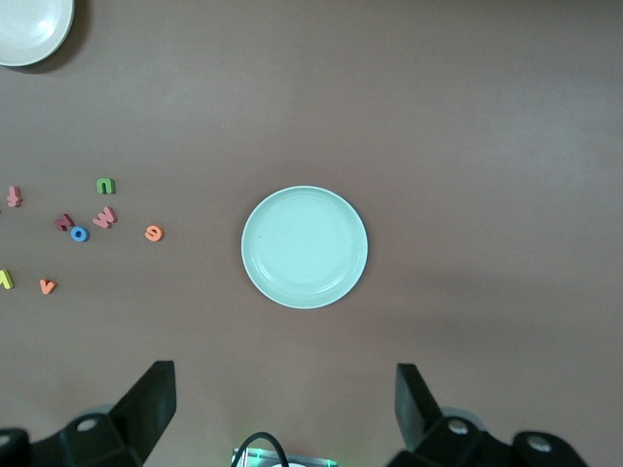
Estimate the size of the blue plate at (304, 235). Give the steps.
Actual size ~ 19.9 cm
Edges: (241, 247), (367, 247)
Size in the image = 367 - 241 = 126 px
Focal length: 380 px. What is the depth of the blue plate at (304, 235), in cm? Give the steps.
Distance from the camera = focal length * actual size / size in the image = 380 * 19.9 / 126 = 60.0 cm
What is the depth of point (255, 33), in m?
0.56
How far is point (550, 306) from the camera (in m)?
0.63
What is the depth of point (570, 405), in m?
0.66
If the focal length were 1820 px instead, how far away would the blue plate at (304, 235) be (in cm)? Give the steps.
Distance from the camera = focal length * actual size / size in the image = 1820 * 19.9 / 126 = 287.4 cm
